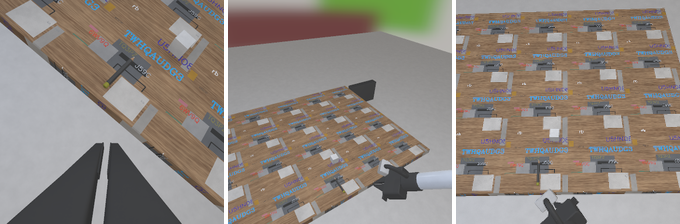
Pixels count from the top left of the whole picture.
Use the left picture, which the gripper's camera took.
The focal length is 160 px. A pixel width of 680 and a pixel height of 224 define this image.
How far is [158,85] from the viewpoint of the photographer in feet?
0.966

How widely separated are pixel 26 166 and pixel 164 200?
0.703m

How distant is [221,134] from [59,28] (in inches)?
13.70

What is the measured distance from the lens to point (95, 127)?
890 millimetres

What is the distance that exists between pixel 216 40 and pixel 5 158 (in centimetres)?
91.7

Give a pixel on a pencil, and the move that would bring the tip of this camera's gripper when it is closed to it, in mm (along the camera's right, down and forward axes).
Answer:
[118,73], offset (14, -88, 169)

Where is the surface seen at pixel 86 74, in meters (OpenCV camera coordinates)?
(-0.042, -0.063, 0.276)

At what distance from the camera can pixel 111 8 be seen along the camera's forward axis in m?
0.330

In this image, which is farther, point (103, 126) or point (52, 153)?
point (103, 126)

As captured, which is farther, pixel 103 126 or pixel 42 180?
pixel 103 126

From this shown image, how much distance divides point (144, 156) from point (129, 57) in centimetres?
69.5

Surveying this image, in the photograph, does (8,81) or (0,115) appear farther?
(8,81)

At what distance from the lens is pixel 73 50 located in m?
0.286

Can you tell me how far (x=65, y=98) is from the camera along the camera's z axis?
91.1 centimetres

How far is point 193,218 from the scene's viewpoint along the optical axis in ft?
2.723

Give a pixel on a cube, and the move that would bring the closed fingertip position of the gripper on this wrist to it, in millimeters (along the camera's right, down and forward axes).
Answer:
(181, 44), offset (131, -147, 187)

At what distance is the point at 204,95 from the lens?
1.001ft

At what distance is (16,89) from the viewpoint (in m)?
0.882

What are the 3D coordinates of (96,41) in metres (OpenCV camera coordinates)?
(-0.027, -0.128, 0.300)
